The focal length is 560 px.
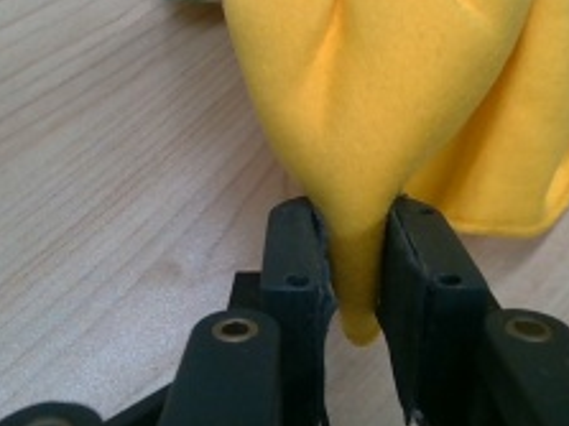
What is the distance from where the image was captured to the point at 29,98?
15.0cm

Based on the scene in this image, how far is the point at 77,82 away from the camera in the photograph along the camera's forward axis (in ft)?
0.503

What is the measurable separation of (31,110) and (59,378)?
0.233ft

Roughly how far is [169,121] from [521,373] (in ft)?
0.378

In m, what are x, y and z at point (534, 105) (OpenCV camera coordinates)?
(0.046, -0.020, 0.100)

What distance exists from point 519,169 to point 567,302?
59mm

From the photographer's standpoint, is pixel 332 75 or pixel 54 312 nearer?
pixel 332 75

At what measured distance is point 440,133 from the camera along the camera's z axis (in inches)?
3.60

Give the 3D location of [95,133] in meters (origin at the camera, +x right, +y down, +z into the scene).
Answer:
(-0.050, -0.021, 0.148)

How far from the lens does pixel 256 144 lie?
5.98 inches

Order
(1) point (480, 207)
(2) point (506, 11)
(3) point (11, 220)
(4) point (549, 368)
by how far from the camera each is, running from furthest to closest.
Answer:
(3) point (11, 220) > (1) point (480, 207) > (2) point (506, 11) > (4) point (549, 368)

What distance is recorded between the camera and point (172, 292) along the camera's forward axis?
134 millimetres

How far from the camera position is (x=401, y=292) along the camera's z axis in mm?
86

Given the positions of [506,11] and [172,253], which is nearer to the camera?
[506,11]

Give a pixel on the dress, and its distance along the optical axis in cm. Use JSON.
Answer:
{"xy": [391, 70], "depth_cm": 8.5}

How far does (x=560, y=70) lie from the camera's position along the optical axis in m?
0.100

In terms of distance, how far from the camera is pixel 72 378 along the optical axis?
0.407 feet

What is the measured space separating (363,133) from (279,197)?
0.060 metres
